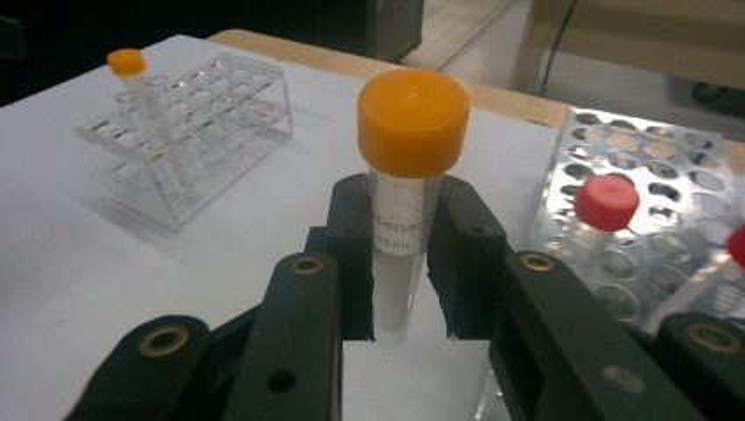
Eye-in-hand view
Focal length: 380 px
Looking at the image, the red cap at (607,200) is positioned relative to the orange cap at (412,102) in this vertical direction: down.
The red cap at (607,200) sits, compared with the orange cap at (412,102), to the right in the photo.
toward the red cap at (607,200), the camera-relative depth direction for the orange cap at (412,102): farther
